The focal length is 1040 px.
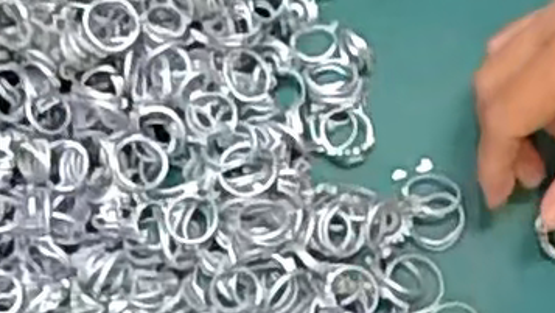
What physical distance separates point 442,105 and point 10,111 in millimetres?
172

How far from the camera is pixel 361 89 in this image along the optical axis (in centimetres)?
41.5

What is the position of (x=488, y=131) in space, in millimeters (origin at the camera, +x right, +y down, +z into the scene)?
(70, -8, 345)

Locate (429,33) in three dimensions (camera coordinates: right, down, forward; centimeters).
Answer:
(6.2, -5.0, 42.7)

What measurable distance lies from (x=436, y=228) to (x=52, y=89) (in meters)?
0.159

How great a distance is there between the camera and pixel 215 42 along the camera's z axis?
0.415 metres

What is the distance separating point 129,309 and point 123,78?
92mm

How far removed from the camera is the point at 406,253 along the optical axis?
1.264 feet

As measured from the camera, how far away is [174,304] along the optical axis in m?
0.382

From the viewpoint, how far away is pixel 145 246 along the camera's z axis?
399mm

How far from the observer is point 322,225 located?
38.5 centimetres

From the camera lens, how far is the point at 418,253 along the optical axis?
38.5 centimetres

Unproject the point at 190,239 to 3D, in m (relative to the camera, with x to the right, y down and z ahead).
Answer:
(-0.033, 0.031, 0.394)

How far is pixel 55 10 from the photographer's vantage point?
405 mm

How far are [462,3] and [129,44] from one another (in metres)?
0.138

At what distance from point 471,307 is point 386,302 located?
3.1cm

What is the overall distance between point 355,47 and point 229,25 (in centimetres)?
5.2

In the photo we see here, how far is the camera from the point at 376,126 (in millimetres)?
408
